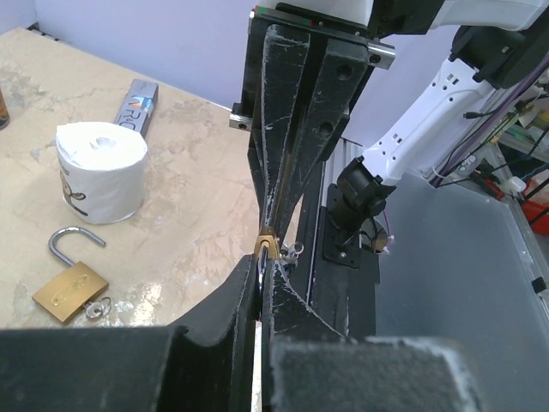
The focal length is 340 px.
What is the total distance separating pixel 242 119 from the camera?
23.3 centimetres

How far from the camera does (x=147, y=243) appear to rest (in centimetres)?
49.8

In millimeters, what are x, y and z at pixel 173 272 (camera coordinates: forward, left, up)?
(483, 154, -92)

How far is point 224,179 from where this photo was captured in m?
0.636

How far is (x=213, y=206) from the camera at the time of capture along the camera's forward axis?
0.587m

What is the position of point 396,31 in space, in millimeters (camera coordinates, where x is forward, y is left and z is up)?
(262, -92, 140)

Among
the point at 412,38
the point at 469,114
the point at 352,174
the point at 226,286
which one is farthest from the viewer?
the point at 469,114

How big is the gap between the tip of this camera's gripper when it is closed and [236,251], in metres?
0.401

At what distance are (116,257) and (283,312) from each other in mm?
450

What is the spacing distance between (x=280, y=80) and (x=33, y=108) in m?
0.620

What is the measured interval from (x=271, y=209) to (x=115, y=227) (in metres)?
0.387

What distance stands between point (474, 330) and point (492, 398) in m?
0.111

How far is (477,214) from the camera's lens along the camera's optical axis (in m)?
0.838

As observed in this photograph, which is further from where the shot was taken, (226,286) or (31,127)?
(31,127)

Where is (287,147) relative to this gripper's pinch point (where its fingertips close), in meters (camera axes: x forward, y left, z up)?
(0.044, -0.013, 0.060)

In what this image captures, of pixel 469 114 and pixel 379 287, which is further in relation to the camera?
pixel 469 114

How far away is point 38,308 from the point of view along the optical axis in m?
0.396

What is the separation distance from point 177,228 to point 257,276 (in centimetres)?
44.4

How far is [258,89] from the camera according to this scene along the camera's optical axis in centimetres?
19.2

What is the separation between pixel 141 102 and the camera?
63.5 cm

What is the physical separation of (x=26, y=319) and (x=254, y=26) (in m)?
0.420

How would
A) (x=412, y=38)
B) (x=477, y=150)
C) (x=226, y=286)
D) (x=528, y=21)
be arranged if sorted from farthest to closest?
(x=477, y=150)
(x=412, y=38)
(x=528, y=21)
(x=226, y=286)

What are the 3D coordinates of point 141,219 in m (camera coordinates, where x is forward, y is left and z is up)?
(0.522, 0.216, -0.017)

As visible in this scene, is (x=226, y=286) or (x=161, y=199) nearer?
(x=226, y=286)

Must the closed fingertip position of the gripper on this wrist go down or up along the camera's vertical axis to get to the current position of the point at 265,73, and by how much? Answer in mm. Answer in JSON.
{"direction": "up", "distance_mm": 93}

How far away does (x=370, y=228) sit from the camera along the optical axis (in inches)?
26.31

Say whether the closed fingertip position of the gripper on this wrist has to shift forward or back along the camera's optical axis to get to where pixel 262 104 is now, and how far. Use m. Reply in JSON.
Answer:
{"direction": "forward", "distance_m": 0.032}
